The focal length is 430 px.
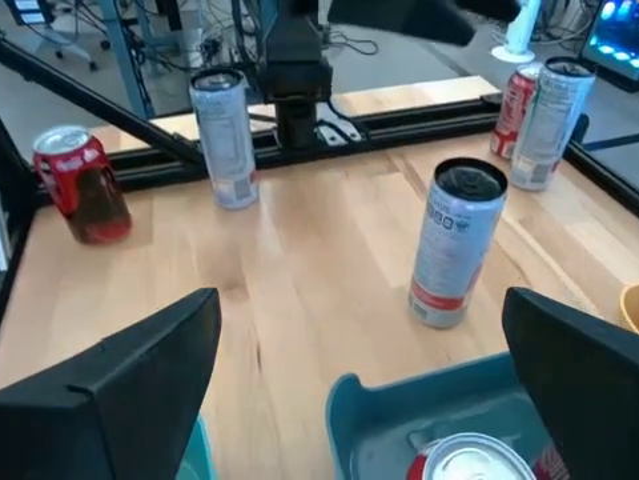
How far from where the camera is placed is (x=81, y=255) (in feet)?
1.612

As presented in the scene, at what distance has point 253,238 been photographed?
1.662 feet

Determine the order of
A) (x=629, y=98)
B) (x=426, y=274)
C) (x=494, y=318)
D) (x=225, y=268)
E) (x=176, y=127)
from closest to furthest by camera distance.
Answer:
(x=426, y=274)
(x=494, y=318)
(x=225, y=268)
(x=176, y=127)
(x=629, y=98)

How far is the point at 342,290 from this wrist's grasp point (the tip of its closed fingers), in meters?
0.340

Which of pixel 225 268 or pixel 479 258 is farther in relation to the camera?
pixel 225 268

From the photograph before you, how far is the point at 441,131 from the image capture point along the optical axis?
65.4 centimetres

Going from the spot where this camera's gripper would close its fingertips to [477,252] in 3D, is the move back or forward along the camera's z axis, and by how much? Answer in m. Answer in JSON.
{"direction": "forward", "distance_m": 0.233}

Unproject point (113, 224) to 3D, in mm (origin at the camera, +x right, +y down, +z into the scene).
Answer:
(-234, -18, 493)

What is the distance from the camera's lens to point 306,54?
0.517 m

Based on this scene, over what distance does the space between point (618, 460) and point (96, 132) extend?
76.8 centimetres

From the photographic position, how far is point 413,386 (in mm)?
320

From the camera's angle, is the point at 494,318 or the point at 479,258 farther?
the point at 494,318

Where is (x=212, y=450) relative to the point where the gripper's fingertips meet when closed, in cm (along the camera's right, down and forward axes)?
(-9.5, 14.4, 22.4)

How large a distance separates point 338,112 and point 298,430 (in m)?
0.536

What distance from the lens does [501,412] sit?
0.345 metres

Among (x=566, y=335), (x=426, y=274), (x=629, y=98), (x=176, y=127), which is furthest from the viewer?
(x=629, y=98)

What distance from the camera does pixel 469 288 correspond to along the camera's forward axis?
37.6cm

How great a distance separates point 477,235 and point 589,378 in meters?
0.259

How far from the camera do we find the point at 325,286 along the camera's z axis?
0.452 metres

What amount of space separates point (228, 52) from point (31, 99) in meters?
1.197

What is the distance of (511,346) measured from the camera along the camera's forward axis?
0.103 m

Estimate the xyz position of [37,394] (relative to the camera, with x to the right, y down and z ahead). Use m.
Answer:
(-0.038, 0.021, 0.058)

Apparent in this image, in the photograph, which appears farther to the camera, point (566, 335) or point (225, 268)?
point (225, 268)

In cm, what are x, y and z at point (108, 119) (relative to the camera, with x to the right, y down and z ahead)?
(-25.3, -14.5, 51.8)

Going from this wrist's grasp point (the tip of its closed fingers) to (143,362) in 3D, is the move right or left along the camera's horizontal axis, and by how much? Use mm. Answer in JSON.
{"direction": "left", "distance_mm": 41}

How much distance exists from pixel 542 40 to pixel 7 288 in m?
3.775

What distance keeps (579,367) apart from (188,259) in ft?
1.471
